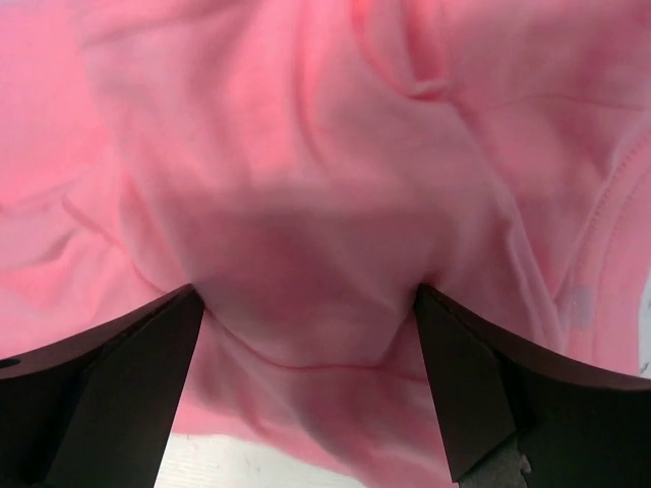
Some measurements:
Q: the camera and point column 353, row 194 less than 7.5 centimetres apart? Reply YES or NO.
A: NO.
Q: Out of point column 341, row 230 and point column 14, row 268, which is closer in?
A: Point column 341, row 230.
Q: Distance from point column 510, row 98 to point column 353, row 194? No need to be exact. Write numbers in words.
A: Six centimetres.
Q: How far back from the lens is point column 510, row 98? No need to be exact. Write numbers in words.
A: Thirteen centimetres.
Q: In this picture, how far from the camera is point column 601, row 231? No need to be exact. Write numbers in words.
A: Fourteen centimetres.
